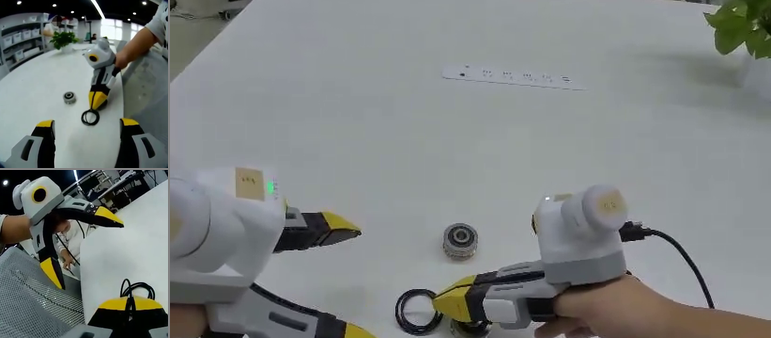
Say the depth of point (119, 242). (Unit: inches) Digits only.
11.1
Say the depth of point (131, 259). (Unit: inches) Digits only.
7.9
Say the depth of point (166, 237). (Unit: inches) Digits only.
6.6
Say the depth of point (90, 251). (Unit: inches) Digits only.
14.4
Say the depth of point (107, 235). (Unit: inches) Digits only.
14.7
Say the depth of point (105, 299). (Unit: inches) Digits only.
7.0
